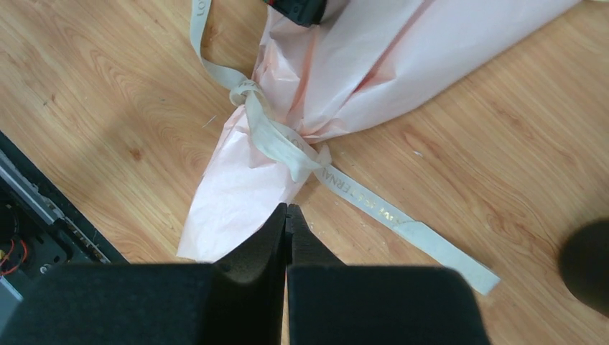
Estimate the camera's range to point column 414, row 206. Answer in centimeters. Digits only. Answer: 33.7
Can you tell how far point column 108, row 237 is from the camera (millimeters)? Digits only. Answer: 398
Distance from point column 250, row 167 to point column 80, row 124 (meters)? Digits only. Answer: 0.259
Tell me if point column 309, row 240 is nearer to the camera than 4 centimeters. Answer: no
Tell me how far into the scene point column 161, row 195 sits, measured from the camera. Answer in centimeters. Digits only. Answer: 38.0
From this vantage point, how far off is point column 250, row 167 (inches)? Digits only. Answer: 11.1
